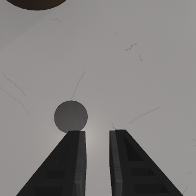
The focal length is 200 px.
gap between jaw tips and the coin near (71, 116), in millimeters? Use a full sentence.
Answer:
The distance from the fingertips to the coin near (71, 116) is 54mm.
